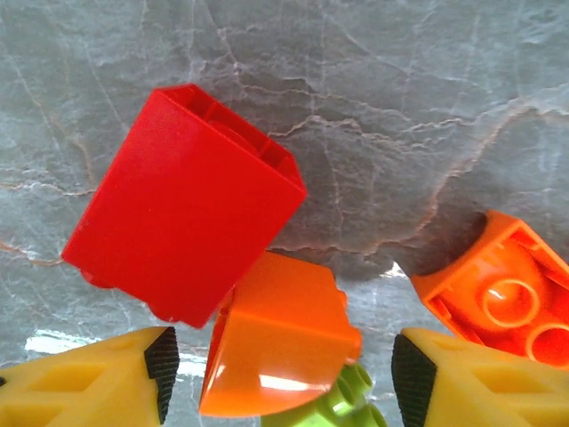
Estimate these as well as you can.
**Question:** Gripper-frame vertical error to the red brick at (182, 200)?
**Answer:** I'd say 4.7 cm up.

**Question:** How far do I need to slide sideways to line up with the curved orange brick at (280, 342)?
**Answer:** About 0.1 cm left.

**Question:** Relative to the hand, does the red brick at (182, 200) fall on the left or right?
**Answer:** Pretty sure it's left.

